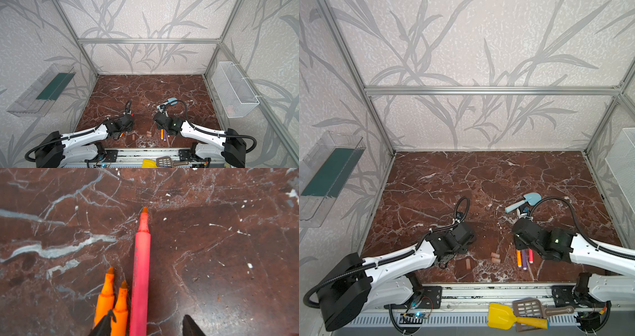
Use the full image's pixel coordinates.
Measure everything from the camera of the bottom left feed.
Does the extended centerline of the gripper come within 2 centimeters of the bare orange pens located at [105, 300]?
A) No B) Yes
A) No
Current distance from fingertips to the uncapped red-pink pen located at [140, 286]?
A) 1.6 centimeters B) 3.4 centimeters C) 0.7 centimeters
B) 3.4 centimeters
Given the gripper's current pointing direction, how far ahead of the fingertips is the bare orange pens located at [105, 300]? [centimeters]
2.8 centimeters
